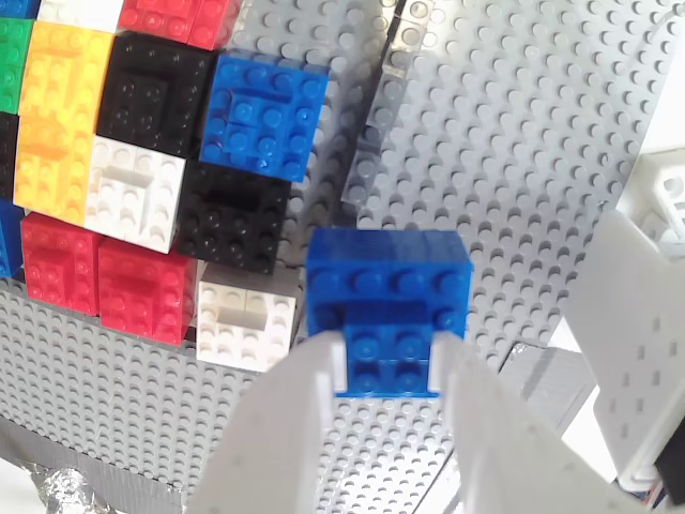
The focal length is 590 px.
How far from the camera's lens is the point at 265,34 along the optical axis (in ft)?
0.539

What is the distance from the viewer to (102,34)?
15.7 centimetres

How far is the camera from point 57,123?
0.553 feet

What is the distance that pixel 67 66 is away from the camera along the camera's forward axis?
159 millimetres

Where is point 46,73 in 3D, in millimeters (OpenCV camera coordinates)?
(-103, -51, 158)

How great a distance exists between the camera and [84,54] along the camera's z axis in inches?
6.22

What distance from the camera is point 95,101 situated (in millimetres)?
165

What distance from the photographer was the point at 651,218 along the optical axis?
21.3cm

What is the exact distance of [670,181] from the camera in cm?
20.6

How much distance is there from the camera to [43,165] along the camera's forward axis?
0.570ft
